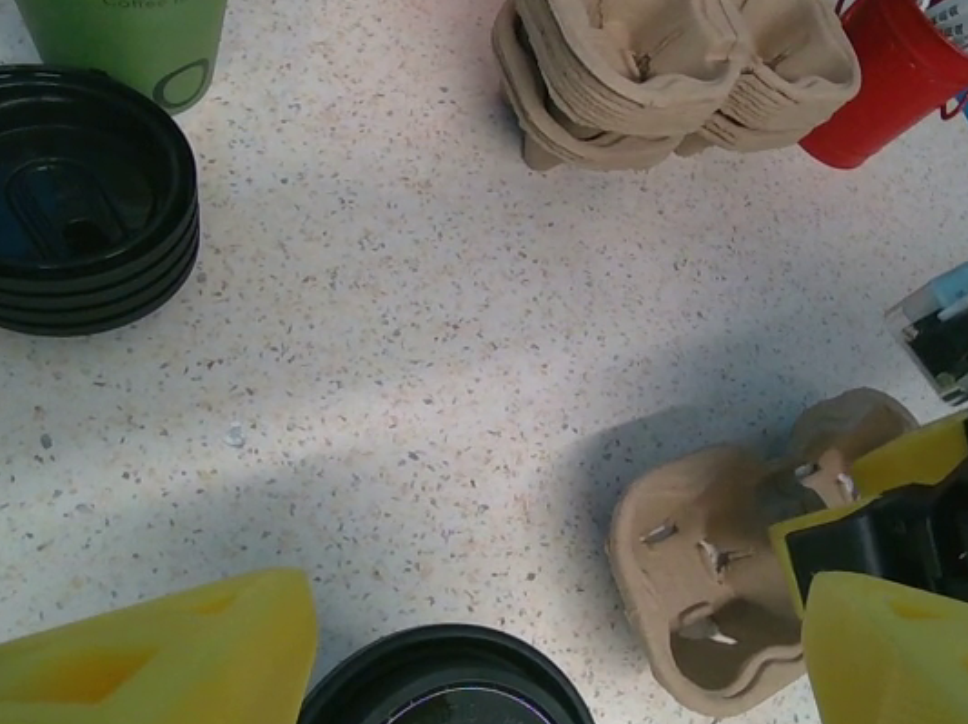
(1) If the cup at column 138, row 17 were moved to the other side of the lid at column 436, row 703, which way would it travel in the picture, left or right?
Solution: Right
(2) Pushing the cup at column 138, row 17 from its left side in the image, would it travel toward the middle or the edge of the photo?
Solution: The middle
